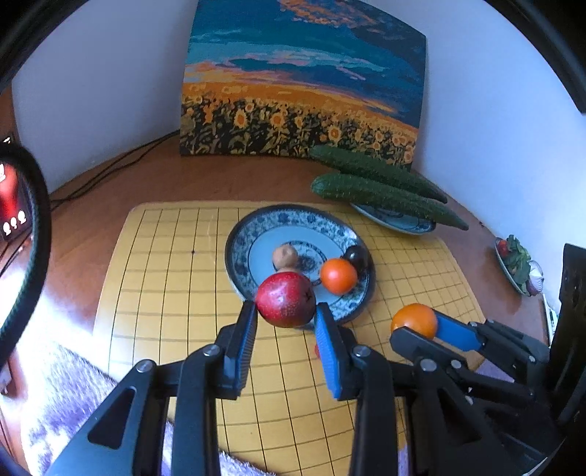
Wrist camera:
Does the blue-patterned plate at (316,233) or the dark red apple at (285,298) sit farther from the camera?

The blue-patterned plate is further.

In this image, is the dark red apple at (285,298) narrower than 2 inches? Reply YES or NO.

YES.

